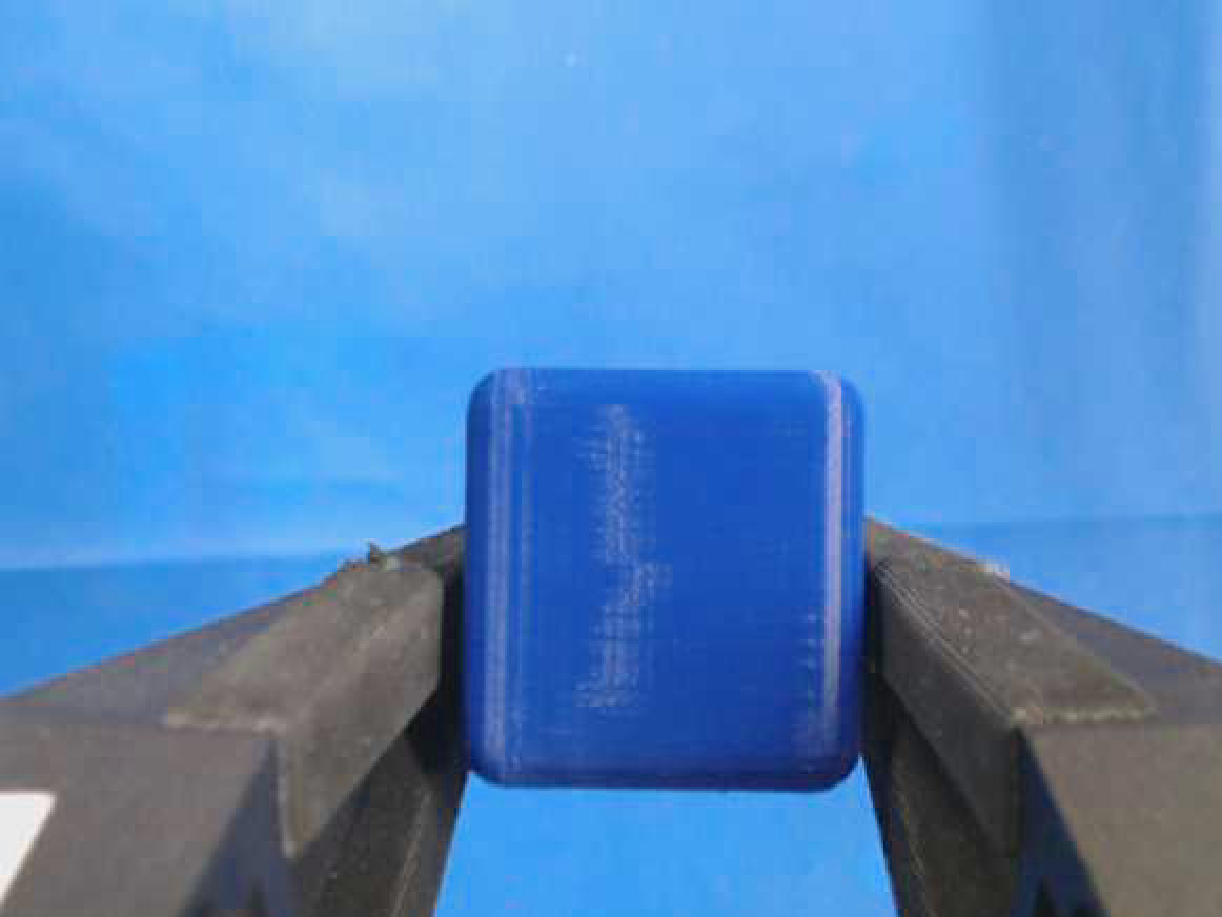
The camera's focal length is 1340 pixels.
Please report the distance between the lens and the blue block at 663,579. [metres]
about 0.128 metres

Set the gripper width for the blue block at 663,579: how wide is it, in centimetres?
about 3.9 centimetres

